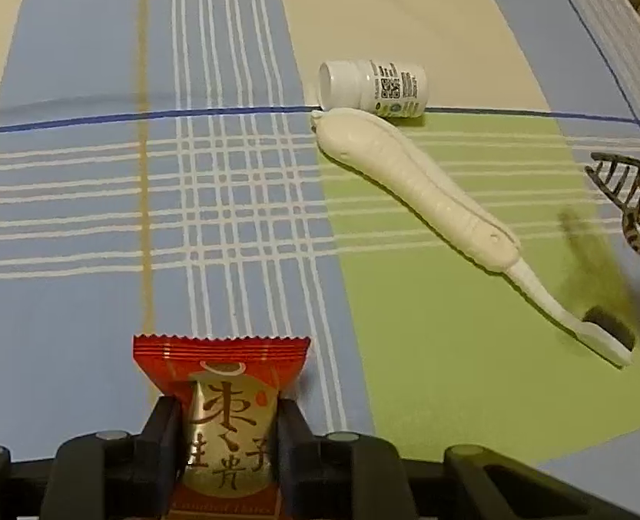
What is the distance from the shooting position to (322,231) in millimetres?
237

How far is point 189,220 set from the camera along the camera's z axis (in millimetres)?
226

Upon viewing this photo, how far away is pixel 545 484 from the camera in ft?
0.27

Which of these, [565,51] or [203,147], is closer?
[203,147]

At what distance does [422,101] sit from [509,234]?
0.07 metres

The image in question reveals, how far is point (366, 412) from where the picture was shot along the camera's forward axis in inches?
8.12

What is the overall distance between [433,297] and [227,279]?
0.278 ft

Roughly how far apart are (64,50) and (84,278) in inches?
5.07

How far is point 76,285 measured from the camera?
20.3 centimetres

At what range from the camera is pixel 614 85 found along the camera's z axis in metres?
0.34

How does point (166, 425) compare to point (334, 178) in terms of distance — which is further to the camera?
point (334, 178)

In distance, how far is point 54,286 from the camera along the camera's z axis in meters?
0.20

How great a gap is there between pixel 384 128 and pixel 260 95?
0.205ft

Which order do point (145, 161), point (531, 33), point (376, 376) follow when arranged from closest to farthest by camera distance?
point (376, 376) < point (145, 161) < point (531, 33)

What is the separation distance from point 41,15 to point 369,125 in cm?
18.4

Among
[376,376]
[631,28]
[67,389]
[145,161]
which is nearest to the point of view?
[67,389]

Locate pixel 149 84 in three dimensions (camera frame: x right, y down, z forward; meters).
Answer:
(-0.079, -0.084, 0.253)

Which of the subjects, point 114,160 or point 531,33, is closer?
point 114,160

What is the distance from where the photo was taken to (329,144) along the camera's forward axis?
0.25 metres

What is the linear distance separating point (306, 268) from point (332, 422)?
6.2 centimetres

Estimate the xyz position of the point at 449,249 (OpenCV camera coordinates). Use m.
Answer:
(0.057, -0.005, 0.247)

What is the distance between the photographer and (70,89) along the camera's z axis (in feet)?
0.80

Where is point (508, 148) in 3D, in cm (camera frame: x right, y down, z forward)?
(9.9, -5.7, 28.5)
